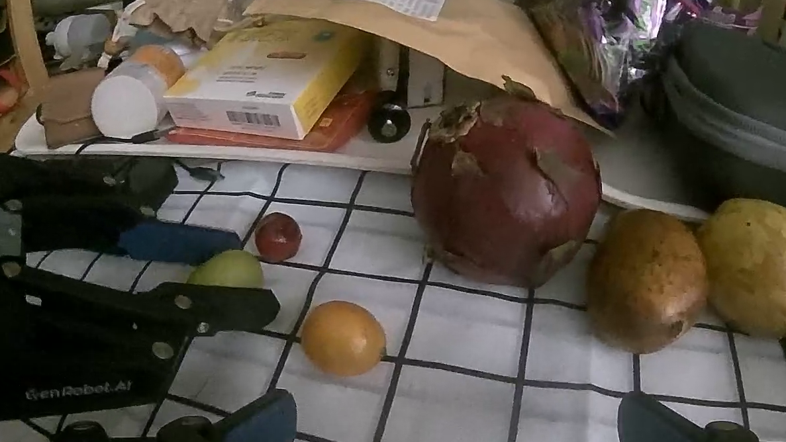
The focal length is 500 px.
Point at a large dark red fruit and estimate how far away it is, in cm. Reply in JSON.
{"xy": [506, 193], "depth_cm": 16.9}
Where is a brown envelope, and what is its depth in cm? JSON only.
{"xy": [397, 6], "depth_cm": 22.9}
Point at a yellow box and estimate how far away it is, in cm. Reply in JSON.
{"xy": [266, 81], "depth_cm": 26.5}
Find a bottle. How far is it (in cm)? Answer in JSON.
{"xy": [128, 94], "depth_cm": 25.0}
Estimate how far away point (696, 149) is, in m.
0.20
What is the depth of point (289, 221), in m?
0.22
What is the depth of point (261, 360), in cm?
18.6
